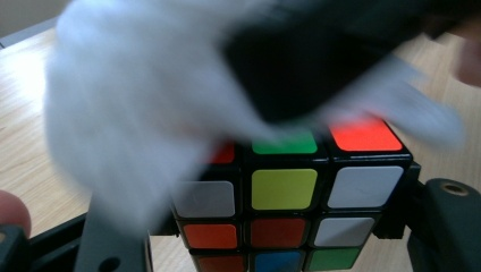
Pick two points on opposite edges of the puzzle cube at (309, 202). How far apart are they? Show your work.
True size ~ 6.1 cm
Opposite edges: (179, 225), (396, 188)
Size in the image = sqrt((396 - 179)**2 + (225 - 188)**2) = 220 px
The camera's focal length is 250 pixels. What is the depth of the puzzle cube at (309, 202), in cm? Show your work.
Distance from the camera = focal length * true size / size in the image = 250 * 6.1 / 220 = 6.9 cm
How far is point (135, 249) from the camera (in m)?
0.051
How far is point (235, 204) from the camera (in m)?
0.066
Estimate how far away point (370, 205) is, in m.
0.068
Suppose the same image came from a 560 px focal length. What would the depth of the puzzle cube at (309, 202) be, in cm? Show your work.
Distance from the camera = focal length * true size / size in the image = 560 * 6.1 / 220 = 15.5 cm
